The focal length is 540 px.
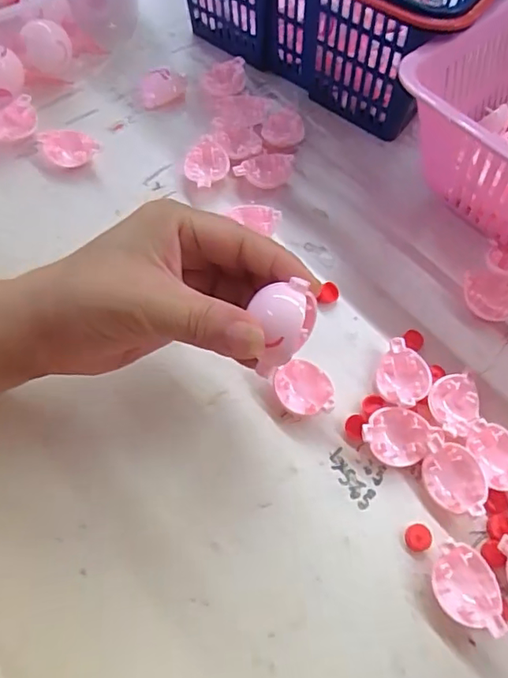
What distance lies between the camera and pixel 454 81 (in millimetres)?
309

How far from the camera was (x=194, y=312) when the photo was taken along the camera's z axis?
21.4cm

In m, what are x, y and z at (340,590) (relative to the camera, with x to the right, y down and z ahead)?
(0.041, 0.116, 0.261)

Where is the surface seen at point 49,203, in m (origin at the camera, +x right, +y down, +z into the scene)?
(-0.131, -0.088, 0.353)

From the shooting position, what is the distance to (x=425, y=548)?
0.27 meters

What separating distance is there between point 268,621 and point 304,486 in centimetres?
6.1

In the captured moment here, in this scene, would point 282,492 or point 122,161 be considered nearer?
point 282,492

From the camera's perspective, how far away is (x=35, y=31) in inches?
14.44

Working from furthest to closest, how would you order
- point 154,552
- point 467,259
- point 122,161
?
point 122,161
point 467,259
point 154,552

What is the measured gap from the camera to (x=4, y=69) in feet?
1.16

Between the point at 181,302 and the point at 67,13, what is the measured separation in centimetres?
29.4

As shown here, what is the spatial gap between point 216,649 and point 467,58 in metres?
0.34

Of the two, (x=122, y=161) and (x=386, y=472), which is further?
(x=122, y=161)

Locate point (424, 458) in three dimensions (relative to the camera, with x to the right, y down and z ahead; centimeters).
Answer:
(8.7, 6.0, 27.7)

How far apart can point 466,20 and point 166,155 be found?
205 mm

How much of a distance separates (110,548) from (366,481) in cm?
12.7

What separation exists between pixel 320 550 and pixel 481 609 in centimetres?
7.6

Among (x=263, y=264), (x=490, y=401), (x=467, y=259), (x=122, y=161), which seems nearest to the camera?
(x=263, y=264)

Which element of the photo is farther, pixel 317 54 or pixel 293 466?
pixel 317 54

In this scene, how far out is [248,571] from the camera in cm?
26.6

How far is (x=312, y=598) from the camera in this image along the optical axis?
26.1 centimetres

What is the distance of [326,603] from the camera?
26.0 centimetres

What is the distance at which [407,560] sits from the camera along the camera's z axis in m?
0.27
